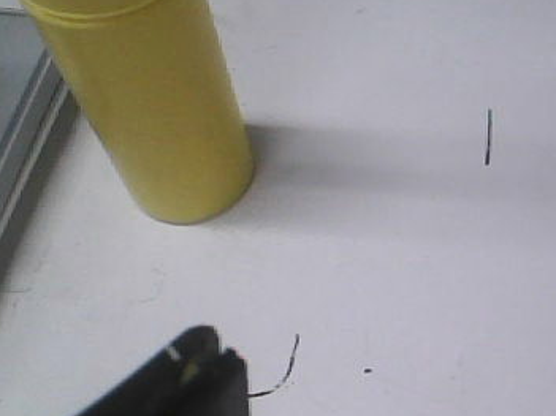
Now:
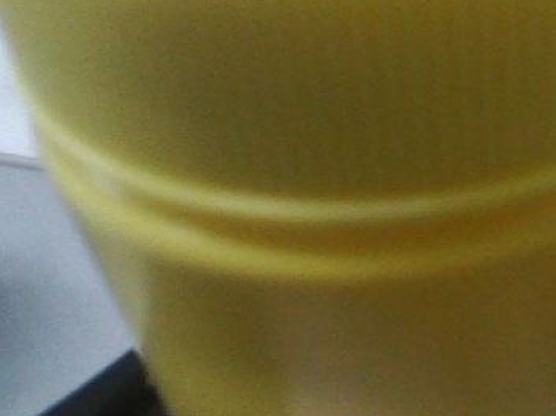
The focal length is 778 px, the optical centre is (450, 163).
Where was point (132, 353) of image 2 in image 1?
on the gripper
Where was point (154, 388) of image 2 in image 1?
on the gripper
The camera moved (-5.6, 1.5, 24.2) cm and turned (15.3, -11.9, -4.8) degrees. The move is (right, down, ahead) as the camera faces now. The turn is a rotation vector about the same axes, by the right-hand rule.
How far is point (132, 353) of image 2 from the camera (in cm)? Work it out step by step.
Same point in image 1: it moves with the camera, so can't triangulate
Estimated depth: about 10.3 cm
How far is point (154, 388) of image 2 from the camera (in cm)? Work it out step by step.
Same point in image 1: it moves with the camera, so can't triangulate
Estimated depth: about 9.7 cm
